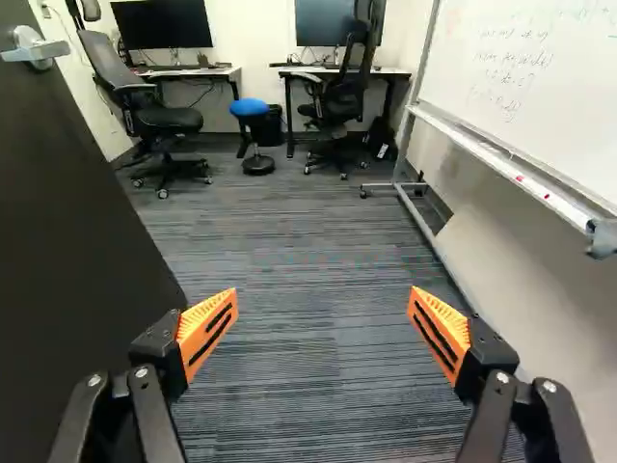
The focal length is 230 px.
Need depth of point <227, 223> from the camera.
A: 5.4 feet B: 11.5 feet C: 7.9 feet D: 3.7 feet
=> A: 5.4 feet
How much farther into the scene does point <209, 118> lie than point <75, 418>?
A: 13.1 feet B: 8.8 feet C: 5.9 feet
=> B: 8.8 feet
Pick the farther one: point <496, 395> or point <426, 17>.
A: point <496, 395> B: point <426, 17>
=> B: point <426, 17>
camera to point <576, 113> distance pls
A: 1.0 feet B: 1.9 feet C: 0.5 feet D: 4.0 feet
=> B: 1.9 feet
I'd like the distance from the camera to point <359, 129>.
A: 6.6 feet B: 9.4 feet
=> B: 9.4 feet
